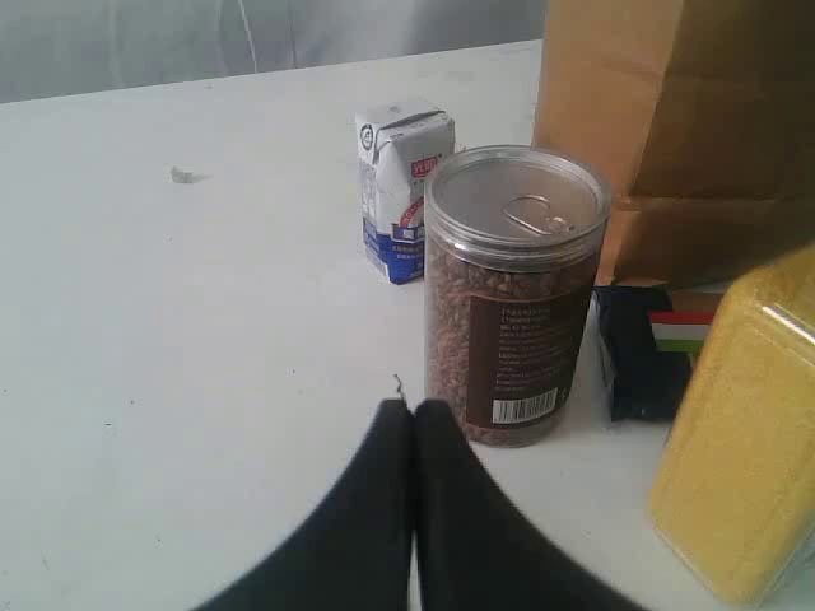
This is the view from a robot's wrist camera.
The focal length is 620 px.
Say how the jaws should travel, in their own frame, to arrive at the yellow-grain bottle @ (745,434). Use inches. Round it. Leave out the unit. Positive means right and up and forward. (4, -2, 3)
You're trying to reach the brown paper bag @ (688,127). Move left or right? right
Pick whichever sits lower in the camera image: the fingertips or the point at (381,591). the point at (381,591)
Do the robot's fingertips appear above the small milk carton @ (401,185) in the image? no
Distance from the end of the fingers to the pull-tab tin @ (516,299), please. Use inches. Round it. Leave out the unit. 5
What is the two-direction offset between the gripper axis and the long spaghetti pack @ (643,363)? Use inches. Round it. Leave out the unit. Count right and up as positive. (5, -3)
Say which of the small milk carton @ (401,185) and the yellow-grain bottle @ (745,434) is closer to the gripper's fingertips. yellow-grain bottle
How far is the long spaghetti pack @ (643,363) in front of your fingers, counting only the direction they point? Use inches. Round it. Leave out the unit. 7
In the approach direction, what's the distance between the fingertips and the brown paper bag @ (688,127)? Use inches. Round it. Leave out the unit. 8
